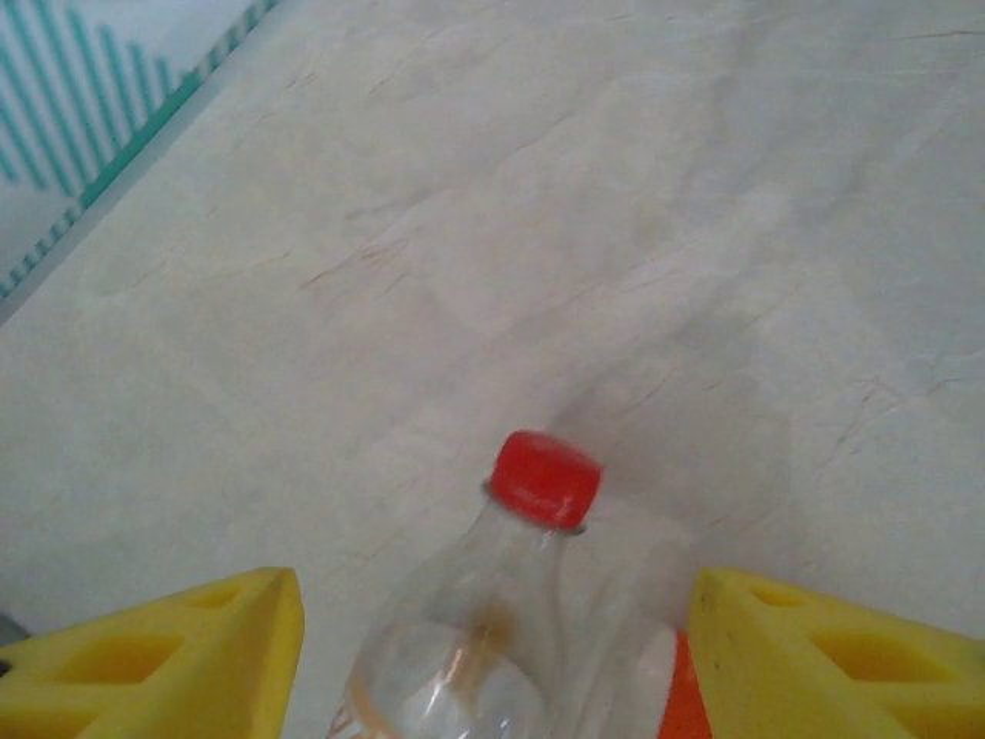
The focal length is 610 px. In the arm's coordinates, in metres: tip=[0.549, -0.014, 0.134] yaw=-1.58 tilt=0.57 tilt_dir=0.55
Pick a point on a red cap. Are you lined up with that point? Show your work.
Red cap: at (545, 478)
Where the gripper would land: (584, 504)
Gap right in the picture ≈ -0.010 m
Gap up in the picture ≈ 0.007 m
Picture right, in the arm's axes = (cos(yaw), sin(yaw)) = (cos(-1.58), sin(-1.58)) = (-0.009, -1.000)
Picture up, in the arm's axes = (-sin(yaw), cos(yaw)) = (1.000, -0.009)
Move = gap right × picture right + gap up × picture up = -0.010 × (-0.009, -1.000) + 0.007 × (1.000, -0.009) = (0.007, 0.010) m
New position = tip + move = (0.549, -0.014) + (0.007, 0.010) = (0.556, -0.004) m
Distance to move = √(0.007² + 0.010²) = 0.012 m
Lined up (within 0.02 m)? 0.012 < 0.02, so yes
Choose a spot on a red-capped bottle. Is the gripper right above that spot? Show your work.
Red-capped bottle: at (459, 661)
Where the gripper would land: (584, 504)
Gap right in the picture ≈ -0.036 m
Gap up in the picture ≈ -0.045 m
Picture right, in the arm's axes = (cos(yaw), sin(yaw)) = (cos(-1.58), sin(-1.58)) = (-0.009, -1.000)
Picture up, in the arm's axes = (-sin(yaw), cos(yaw)) = (1.000, -0.009)
Move = gap right × picture right + gap up × picture up = -0.036 × (-0.009, -1.000) + (-0.045) × (1.000, -0.009) = (-0.045, 0.036) m
New position = tip + move = (0.549, -0.014) + (-0.045, 0.036) = (0.504, 0.022) m
Distance to move = √((-0.045)² + 0.036²) = 0.058 m
Lined up (within 0.02 m)? 0.058 ≥ 0.02, so no
